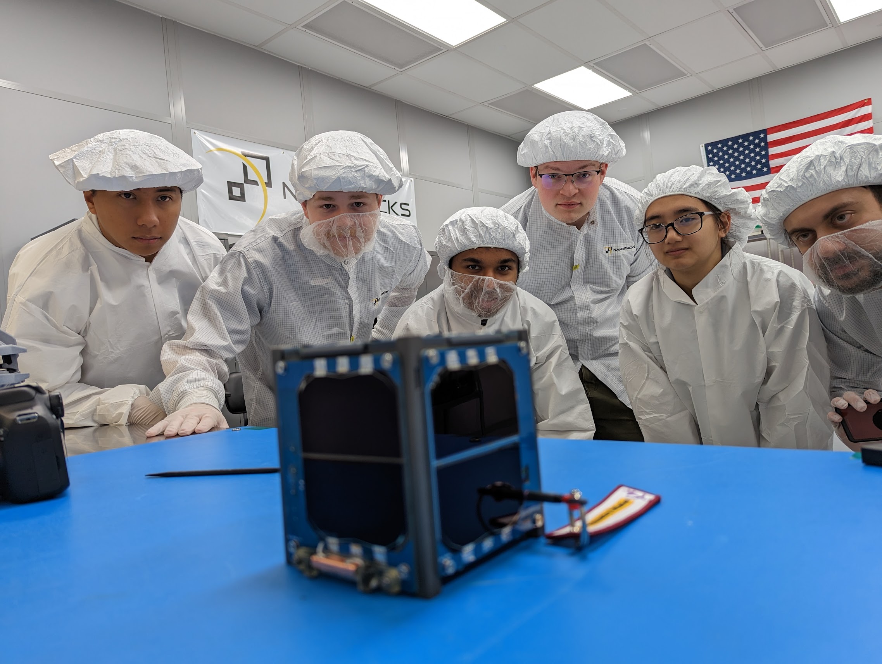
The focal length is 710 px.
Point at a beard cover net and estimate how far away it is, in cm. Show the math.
Position in the image: (342, 235)
Endpoints: (302, 242), (377, 228)
Size in the image = √((377 - 302)² + (242 - 228)²) = 76 px
Physical size ≈ 15.4 cm
Depth = focal length × physical size / size in the image = 710 × 15.4 / 76 = 143.9 cm
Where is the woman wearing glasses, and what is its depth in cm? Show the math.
Position in the image: (720, 327)
Endpoints: (669, 171), (762, 446)
Size in the image = √((762 - 669)² + (446 - 171)²) = 290 px
Physical size ≈ 53.0 cm
Depth = focal length × physical size / size in the image = 710 × 53.0 / 290 = 129.8 cm
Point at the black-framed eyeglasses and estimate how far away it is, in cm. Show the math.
Position in the image: (677, 225)
Endpoints: (643, 236), (716, 212)
Size in the image = √((716 - 643)² + (236 - 212)²) = 77 px
Physical size ≈ 14.3 cm
Depth = focal length × physical size / size in the image = 710 × 14.3 / 77 = 131.9 cm
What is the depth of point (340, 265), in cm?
151.1
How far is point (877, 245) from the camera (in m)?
1.152
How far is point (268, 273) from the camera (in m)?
1.448
